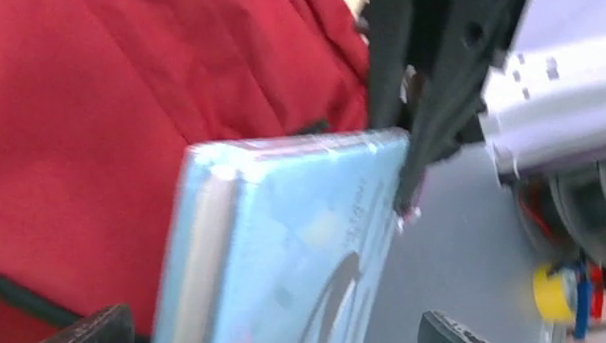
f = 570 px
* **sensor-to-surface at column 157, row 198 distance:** 341mm.
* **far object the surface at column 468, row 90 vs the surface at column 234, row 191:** The surface at column 468, row 90.
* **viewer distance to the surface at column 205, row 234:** 88mm.
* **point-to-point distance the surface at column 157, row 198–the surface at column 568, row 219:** 733mm.
